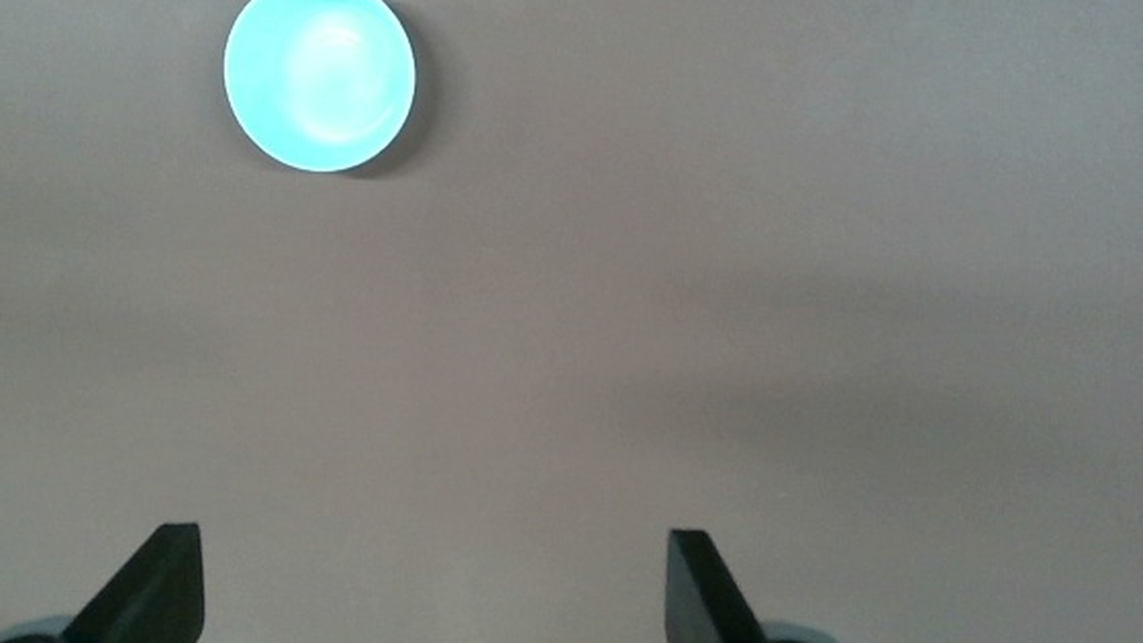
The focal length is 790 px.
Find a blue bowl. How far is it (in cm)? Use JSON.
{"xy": [319, 72], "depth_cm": 52.6}
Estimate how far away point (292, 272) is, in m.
0.562
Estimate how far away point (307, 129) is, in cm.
53.1
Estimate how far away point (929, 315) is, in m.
0.540
